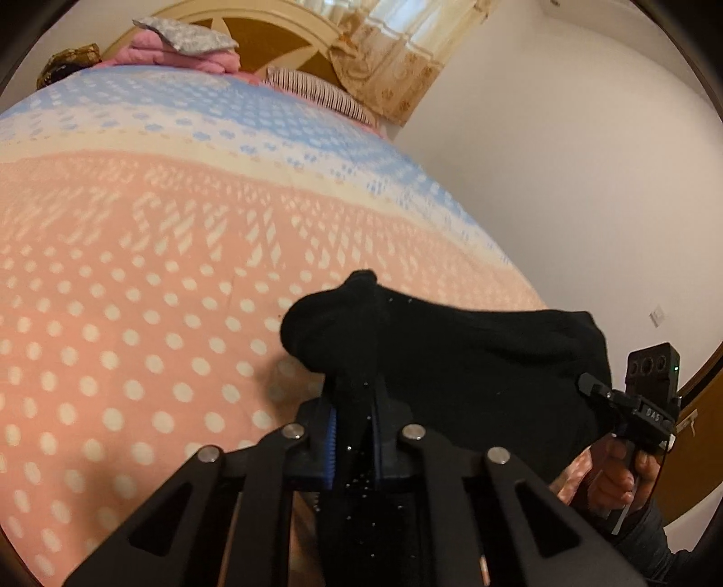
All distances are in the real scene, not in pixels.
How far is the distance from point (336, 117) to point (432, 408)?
1180 mm

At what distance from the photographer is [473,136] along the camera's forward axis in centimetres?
155.0

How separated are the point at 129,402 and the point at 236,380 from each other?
56 mm

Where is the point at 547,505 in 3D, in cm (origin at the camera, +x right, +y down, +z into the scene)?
(4.8, 4.9, 4.2)

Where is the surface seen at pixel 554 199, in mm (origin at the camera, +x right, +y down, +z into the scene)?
(1125, -604, 1153)

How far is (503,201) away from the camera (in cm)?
142.0

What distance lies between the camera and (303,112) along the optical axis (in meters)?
0.706

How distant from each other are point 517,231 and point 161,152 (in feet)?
5.423

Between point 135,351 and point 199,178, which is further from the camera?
point 199,178

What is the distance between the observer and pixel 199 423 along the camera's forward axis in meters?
0.101

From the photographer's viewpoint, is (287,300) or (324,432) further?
(287,300)

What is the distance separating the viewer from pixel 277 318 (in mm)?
166

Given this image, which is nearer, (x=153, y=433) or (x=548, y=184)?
(x=153, y=433)

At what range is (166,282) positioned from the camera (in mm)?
135

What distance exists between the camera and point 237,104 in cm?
46.3

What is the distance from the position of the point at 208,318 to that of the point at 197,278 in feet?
0.102

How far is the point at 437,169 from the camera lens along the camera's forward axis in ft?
6.001
